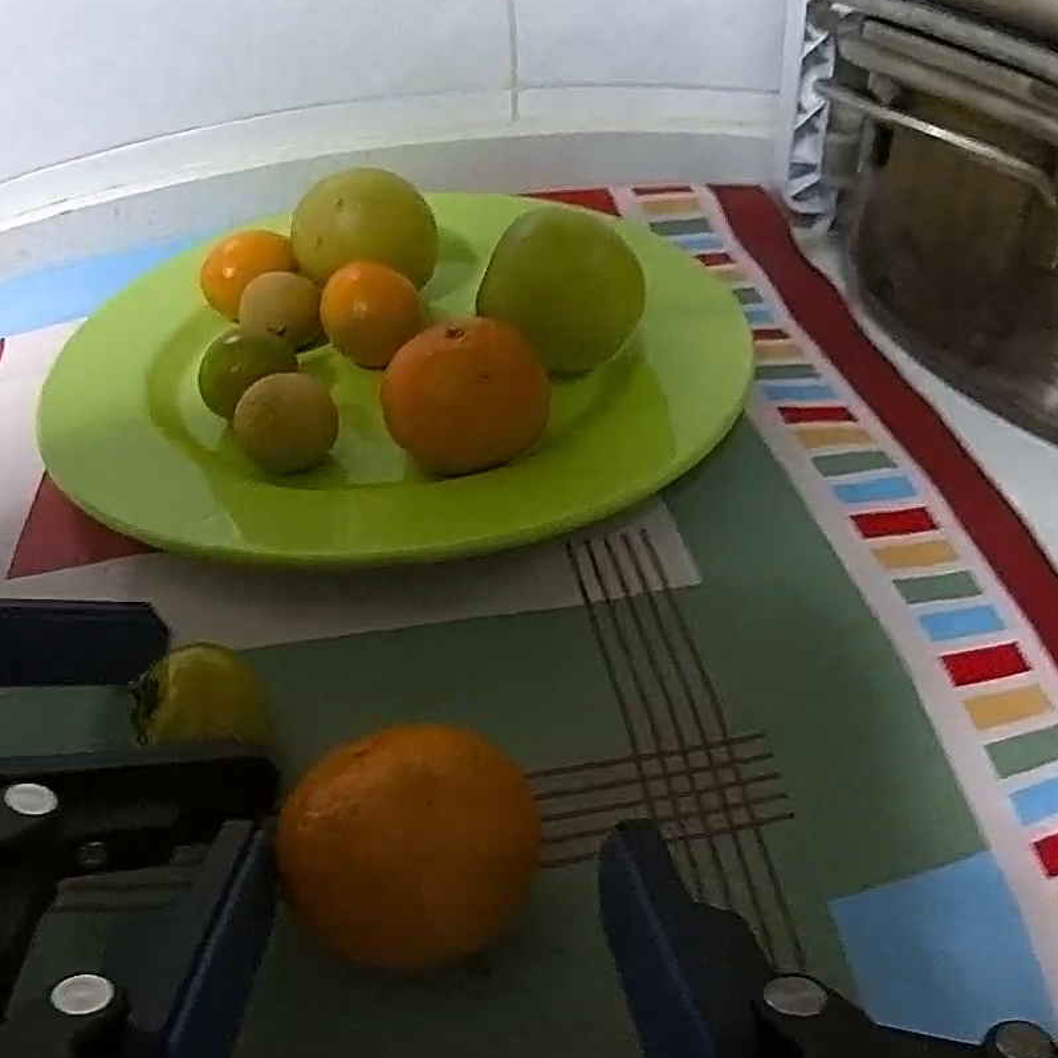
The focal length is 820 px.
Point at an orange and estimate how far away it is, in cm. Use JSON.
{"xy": [412, 833], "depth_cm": 11.1}
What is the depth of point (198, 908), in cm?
9.3
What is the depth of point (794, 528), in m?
0.194
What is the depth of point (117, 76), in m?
0.272
